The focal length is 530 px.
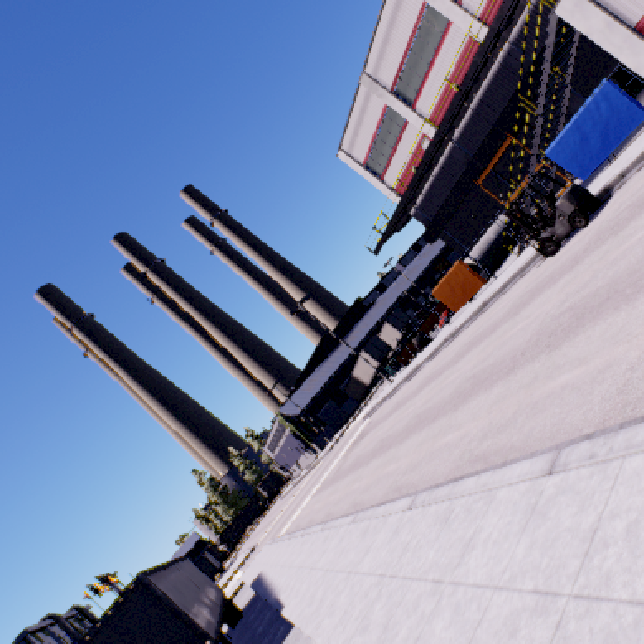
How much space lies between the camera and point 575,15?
49.1ft

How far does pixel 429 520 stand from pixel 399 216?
33.0m

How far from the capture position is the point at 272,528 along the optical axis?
55.1 m

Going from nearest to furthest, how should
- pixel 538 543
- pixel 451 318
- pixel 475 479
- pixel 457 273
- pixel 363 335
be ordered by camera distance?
pixel 538 543, pixel 475 479, pixel 457 273, pixel 451 318, pixel 363 335

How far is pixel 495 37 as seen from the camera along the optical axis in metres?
23.5

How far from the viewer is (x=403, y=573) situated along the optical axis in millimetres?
8063

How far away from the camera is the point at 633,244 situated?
30.9 feet

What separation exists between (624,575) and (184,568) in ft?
80.8

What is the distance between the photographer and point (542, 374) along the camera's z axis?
30.3 feet

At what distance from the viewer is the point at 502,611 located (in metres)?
4.80

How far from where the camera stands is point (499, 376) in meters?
12.2

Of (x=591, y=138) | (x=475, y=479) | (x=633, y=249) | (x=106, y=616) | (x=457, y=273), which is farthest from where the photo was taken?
(x=457, y=273)

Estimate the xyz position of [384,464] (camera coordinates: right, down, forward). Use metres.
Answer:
(2.33, 4.76, 18.84)

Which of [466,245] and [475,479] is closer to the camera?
[475,479]

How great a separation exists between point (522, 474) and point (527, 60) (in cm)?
2573

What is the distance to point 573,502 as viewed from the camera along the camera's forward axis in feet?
15.8

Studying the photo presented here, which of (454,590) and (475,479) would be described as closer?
(454,590)

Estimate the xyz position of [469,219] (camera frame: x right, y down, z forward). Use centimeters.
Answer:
(1088, -754, 3681)

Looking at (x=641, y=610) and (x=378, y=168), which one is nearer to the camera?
(x=641, y=610)

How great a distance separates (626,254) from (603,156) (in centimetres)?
1077

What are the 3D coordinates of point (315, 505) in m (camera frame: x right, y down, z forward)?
(-0.01, 9.96, 31.47)

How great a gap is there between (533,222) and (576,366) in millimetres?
10731

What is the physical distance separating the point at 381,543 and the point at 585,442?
604cm
